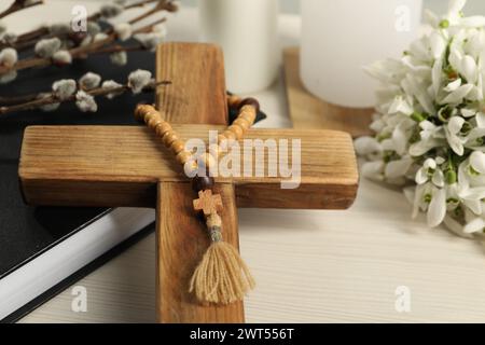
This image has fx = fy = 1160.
What's the beige tassel's width? No need to be exact.
Answer: The true width of the beige tassel is 0.03 m.
what depth is the beige tassel at
No need to be exact.
Answer: The beige tassel appears at a camera distance of 0.57 m.
Give me the depth of the small wooden cross pendant. No need to be exact.
Answer: Measured from the camera, the small wooden cross pendant is 0.60 m away.
check: width of the large wooden cross at pixel (165, 182) < 0.09 m?
Answer: No.
